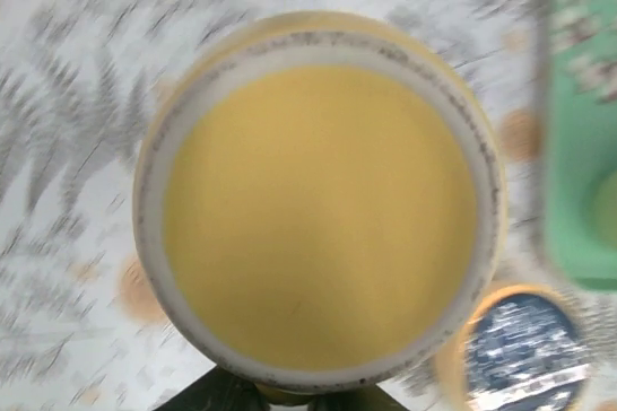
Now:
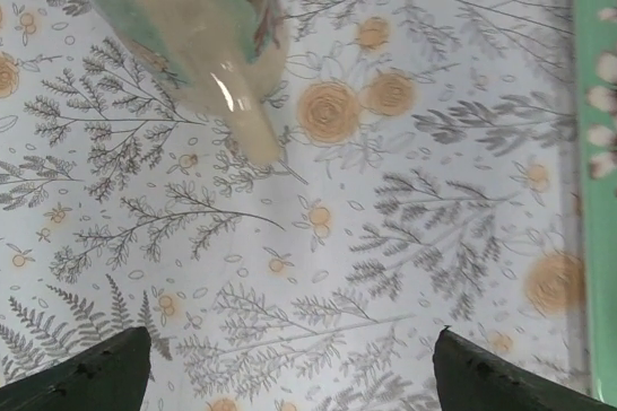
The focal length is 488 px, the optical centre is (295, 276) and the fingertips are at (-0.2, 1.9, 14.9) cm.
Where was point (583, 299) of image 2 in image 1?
[538, 154]
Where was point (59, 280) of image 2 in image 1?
[40, 36]
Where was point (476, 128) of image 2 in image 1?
out of view
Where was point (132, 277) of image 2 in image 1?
[132, 48]
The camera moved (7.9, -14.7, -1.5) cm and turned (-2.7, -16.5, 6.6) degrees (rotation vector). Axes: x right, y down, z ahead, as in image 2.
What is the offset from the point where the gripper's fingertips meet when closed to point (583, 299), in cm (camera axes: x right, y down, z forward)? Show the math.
Match in image 1: (538, 154)
Lens distortion: small
Without the rotation = (538, 154) rotated by (2.7, 16.5, -6.6) degrees = (733, 56)
Parallax in y = 56 - 299 = -243 px
Pixels from centre = 56 - 276 = -220 px
Depth = (focal length * move down - pixels from centre * move ahead) / parallax = (488 * (-14.7) - (-220) * (-1.5)) / (-243) = (-7173.6 - 330) / (-243) = -7503.6 / (-243) = 30.9 cm
Right of the camera ~ 18.5 cm
Down from the camera ~ 1.5 cm
Offset = (right, down, depth) - fingertips = (18.5, 1.5, 30.9) - (-0.2, 1.9, 14.9) = (18.7, -0.4, 16.0) cm
Would the fingertips close on that exact spot? no
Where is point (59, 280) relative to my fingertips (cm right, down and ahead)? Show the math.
Match in image 1: (40, 36)
Lens distortion: small
Without the rotation = (40, 36) rotated by (2.7, 16.5, -6.6) degrees = (172, 55)
Parallax in y = 55 - 280 = -225 px
Pixels from centre = 55 - 276 = -221 px
Depth = (focal length * move down - pixels from centre * move ahead) / parallax = (488 * (-14.7) - (-221) * (-1.5)) / (-225) = (-7173.6 - 331.5) / (-225) = -7505.1 / (-225) = 33.4 cm
Right of the camera = (x - centre x) * depth / focal length = (59 - 295) * 33.4 / 488 = -16.2 cm
Down from the camera = (y - centre y) * depth / focal length = (280 - 276) * 33.4 / 488 = 0.3 cm
Offset = (right, down, depth) - fingertips = (-16.2, 0.3, 33.4) - (-0.2, 1.9, 14.9) = (-16.0, -1.6, 18.5) cm
Would the fingertips close on that exact spot? no
